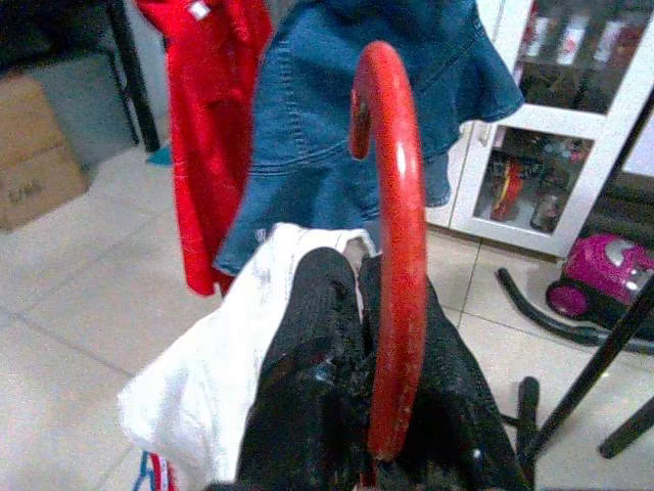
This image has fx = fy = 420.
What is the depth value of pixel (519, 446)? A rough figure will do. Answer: Maybe 81 cm.
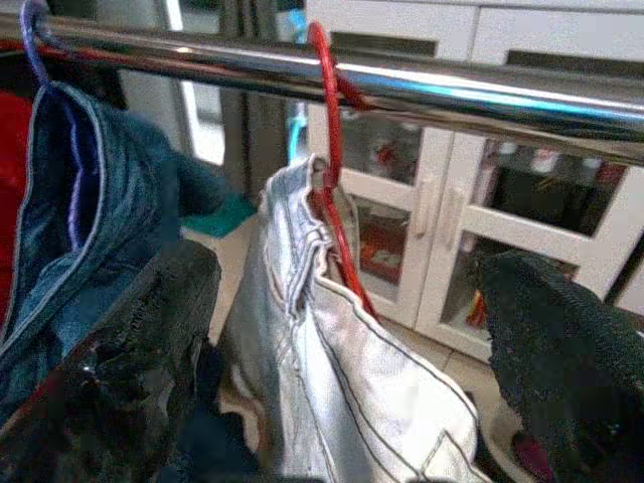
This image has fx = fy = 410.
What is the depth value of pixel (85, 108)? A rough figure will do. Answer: Maybe 23 cm.
